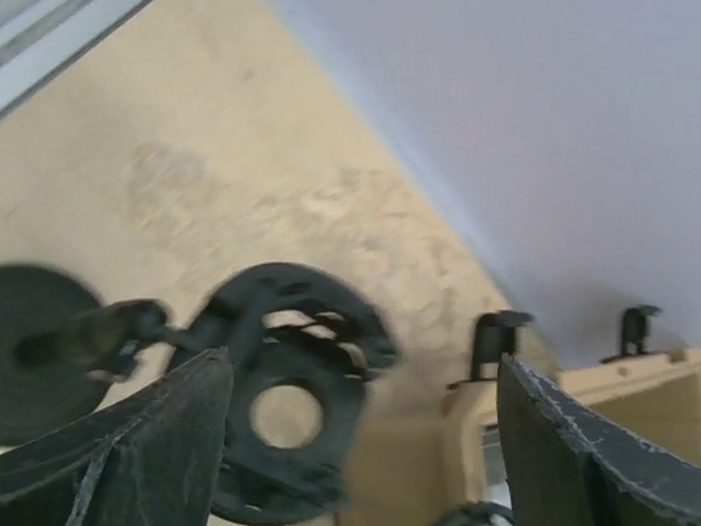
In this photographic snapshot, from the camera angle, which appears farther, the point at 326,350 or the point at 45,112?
the point at 45,112

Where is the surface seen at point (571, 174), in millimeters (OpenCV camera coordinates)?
(215, -86, 582)

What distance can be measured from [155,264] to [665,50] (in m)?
0.417

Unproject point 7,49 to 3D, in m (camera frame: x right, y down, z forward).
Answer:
(-0.230, -0.144, 0.431)

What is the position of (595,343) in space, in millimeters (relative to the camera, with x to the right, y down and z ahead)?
(309, 101, 752)

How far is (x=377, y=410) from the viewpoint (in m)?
0.564

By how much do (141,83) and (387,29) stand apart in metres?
0.223

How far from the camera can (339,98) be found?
603 millimetres

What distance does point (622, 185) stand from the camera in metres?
0.563

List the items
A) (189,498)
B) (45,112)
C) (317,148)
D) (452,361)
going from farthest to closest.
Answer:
(452,361) > (317,148) > (45,112) > (189,498)

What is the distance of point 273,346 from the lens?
25.1 cm

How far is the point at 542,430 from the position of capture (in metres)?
0.100

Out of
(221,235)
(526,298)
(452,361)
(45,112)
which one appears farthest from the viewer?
(526,298)

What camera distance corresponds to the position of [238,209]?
50.7 centimetres

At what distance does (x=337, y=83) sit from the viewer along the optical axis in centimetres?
60.4

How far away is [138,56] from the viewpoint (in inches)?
18.67

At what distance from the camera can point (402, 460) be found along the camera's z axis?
43.9cm

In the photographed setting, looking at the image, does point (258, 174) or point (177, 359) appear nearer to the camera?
point (177, 359)

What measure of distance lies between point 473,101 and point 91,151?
0.334 meters

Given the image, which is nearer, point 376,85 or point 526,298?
point 376,85

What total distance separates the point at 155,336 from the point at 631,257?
20.75 inches

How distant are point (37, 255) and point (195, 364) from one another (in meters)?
0.325

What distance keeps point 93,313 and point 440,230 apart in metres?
0.448
